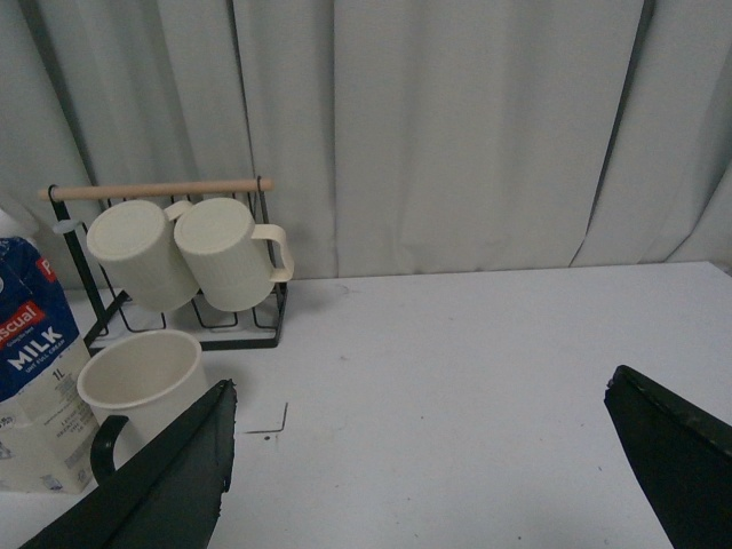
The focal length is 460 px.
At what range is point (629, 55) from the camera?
481mm

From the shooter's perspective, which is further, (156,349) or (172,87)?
(172,87)

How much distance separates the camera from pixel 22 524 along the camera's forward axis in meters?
0.351

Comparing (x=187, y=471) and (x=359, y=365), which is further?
(x=359, y=365)

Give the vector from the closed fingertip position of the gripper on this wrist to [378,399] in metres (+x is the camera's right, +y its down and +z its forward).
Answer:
(0.004, 0.098, 0.357)

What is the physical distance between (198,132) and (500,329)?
422 millimetres

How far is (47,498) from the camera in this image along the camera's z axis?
0.370 m

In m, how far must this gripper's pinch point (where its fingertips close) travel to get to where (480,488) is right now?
0.317

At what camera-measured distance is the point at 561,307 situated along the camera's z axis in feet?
1.933

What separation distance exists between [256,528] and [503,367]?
293 millimetres

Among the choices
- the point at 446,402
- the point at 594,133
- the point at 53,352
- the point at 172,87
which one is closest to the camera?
the point at 53,352

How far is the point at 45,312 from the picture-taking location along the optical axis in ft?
1.072

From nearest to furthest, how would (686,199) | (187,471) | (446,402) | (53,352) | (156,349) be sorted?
(187,471) → (53,352) → (156,349) → (446,402) → (686,199)

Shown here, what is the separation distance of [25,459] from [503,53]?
0.578 meters

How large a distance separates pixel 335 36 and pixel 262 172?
0.172 m

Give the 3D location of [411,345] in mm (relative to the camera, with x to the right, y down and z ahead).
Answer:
(52, 77, 531)

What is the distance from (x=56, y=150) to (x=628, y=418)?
620mm

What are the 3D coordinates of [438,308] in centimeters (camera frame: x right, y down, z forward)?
(9.4, 3.7, 59.4)

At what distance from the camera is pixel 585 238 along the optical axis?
0.630 metres

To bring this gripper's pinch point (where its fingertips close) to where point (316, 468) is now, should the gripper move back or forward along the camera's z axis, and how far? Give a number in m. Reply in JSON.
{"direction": "forward", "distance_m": 0.287}

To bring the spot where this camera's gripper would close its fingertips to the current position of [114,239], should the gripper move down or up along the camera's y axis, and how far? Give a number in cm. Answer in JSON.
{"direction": "up", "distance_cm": 6.1}

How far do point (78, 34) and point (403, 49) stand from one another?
336 mm

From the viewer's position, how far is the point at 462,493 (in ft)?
1.197

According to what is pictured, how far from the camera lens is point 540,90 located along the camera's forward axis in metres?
0.507

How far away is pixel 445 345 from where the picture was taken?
0.529 metres

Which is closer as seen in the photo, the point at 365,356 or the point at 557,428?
the point at 557,428

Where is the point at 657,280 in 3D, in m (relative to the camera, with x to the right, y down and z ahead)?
(0.411, 0.001, 0.638)
